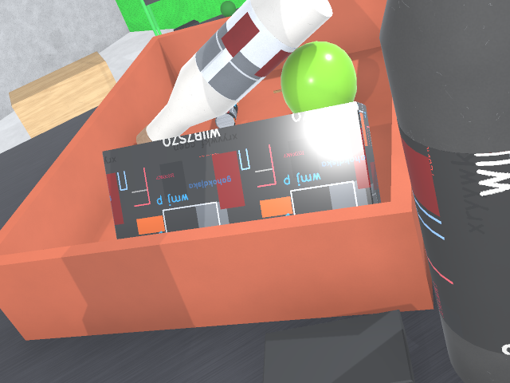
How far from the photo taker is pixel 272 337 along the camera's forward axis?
13.69 inches

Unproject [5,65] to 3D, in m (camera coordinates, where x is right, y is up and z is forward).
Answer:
(-1.560, 0.791, 3.744)

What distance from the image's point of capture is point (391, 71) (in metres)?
0.22

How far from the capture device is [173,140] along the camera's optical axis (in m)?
0.41

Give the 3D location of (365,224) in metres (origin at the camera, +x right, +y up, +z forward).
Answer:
(0.060, -0.018, 0.324)

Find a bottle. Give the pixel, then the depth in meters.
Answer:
(235,61), 0.521 meters

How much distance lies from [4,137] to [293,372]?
350.9 cm

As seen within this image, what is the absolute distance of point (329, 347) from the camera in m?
0.33

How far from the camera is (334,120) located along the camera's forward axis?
1.225ft

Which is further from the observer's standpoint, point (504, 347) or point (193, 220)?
point (193, 220)

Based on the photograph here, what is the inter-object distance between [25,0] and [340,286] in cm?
396.1

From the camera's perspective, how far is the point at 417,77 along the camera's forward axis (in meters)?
0.21

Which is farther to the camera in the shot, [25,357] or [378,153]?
[378,153]

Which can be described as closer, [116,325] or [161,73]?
[116,325]

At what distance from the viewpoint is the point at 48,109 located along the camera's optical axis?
9.630 feet

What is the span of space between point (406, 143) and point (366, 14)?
1.471 ft

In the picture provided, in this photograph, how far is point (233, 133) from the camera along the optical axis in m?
0.40

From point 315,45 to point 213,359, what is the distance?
0.965 ft
